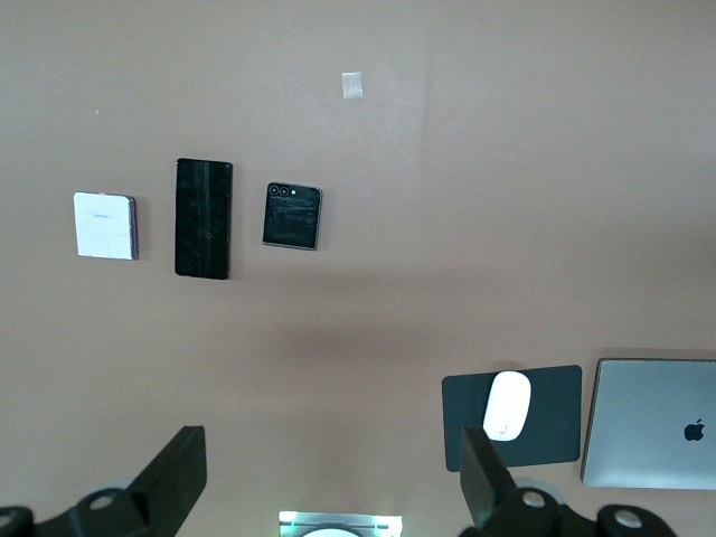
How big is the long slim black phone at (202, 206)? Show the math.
Physical size ≈ 15.6 cm
Edges: (200, 277), (204, 161)
Size in the image = √((204 - 200)² + (277 - 161)²) = 116 px
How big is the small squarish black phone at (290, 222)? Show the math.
Physical size ≈ 8.2 cm
Edges: (288, 246), (295, 185)
Size in the image = √((295 - 288)² + (246 - 185)²) = 61 px
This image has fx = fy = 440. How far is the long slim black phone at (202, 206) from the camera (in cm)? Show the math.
Depth = focal length × physical size / size in the image = 440 × 15.6 / 116 = 59.2 cm
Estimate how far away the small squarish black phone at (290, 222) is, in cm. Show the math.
Depth = focal length × physical size / size in the image = 440 × 8.2 / 61 = 59.1 cm
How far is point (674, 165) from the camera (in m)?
0.57
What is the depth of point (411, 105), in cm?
55.3
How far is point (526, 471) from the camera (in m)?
0.67
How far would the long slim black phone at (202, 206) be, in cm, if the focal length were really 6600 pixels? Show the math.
Depth = focal length × physical size / size in the image = 6600 × 15.6 / 116 = 887.6 cm
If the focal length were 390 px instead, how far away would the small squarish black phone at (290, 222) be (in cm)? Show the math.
Depth = focal length × physical size / size in the image = 390 × 8.2 / 61 = 52.4 cm
